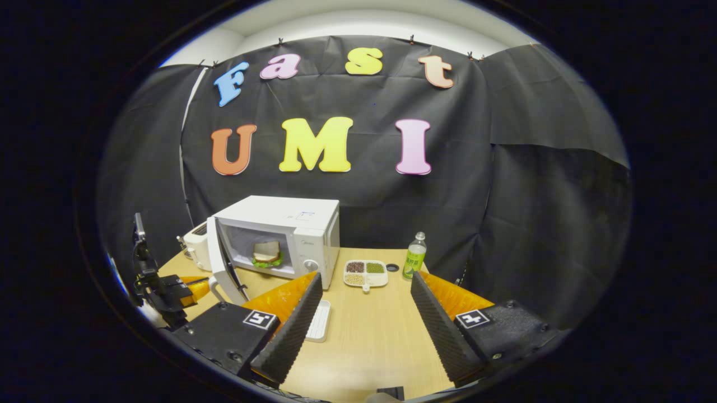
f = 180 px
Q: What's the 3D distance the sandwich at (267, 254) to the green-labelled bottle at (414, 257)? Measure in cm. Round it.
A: 53 cm
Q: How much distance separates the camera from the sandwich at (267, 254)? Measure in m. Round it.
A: 0.58 m
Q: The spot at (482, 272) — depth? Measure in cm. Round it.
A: 79 cm
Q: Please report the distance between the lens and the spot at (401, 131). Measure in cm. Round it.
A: 79 cm
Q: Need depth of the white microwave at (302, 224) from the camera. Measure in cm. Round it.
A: 49 cm
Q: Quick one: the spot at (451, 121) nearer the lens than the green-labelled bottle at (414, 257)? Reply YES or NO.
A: NO
